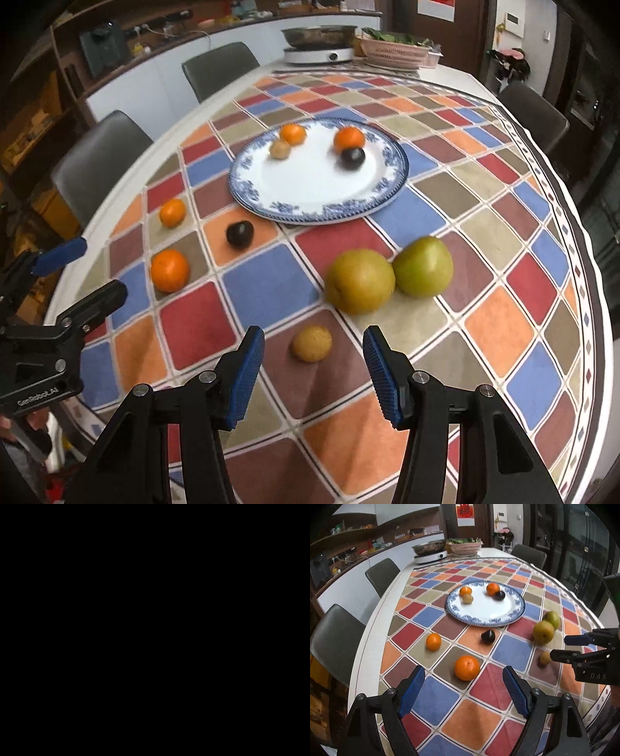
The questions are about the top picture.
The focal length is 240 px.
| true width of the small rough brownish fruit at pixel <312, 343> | 0.03 m |
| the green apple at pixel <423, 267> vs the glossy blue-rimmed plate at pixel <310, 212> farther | the glossy blue-rimmed plate |
